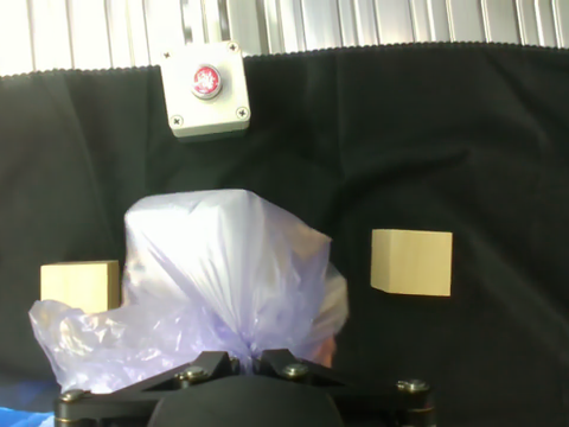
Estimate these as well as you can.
* **depth of the spot at pixel (445, 112):** 22.7 inches
* **the spot at pixel (558, 370) depth (from camera):** 22.8 inches
* **distance the spot at pixel (104, 184) to the spot at pixel (523, 378):** 18.7 inches
